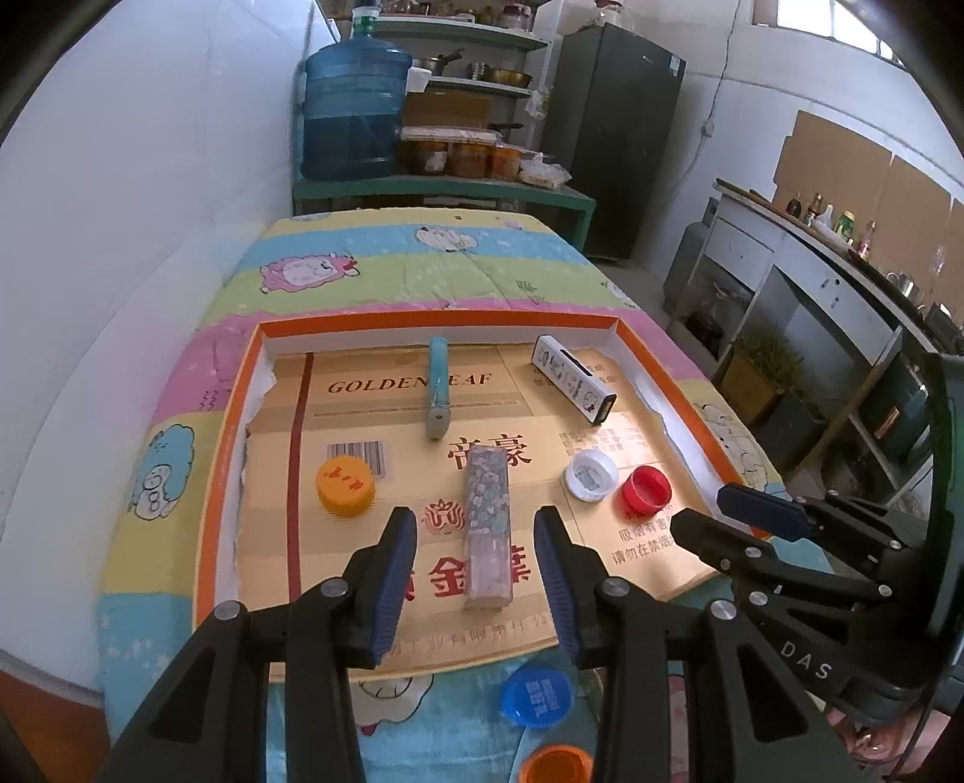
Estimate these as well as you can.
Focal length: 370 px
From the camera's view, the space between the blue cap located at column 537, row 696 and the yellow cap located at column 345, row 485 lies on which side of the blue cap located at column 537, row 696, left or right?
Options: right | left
left
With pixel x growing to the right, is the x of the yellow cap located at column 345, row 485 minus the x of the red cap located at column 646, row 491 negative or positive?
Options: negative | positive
negative
